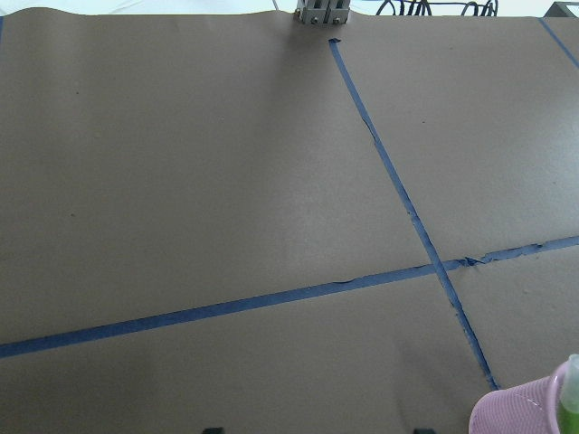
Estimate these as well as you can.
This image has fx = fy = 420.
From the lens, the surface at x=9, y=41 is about 0.470 metres away.
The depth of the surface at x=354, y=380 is 0.340 metres.
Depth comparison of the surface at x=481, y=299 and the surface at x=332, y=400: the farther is the surface at x=481, y=299.
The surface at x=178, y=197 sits 0.402 metres from the camera.
